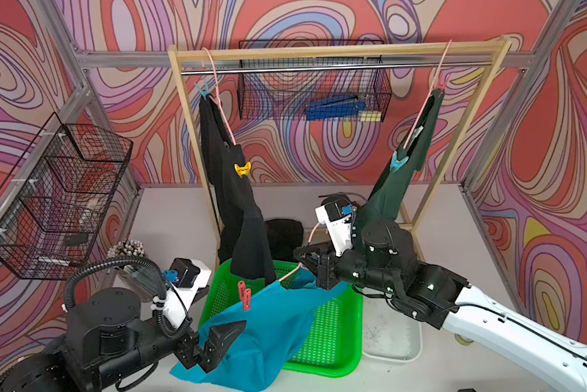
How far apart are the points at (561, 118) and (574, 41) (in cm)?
17.7
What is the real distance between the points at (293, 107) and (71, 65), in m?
0.596
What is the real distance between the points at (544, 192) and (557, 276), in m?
0.216
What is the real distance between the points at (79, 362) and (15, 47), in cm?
70.4
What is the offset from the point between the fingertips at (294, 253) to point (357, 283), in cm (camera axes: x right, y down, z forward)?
10.2, 4.0, -9.3
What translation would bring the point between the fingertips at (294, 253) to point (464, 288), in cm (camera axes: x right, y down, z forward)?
24.0, 3.3, -17.3
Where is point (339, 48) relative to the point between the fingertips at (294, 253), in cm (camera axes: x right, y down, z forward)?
7.9, -37.2, -5.2
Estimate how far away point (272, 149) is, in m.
1.166
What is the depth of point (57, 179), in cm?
80.5
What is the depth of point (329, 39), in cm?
90.7
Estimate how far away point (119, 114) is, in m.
1.037
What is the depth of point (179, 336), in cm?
47.3
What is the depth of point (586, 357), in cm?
42.3
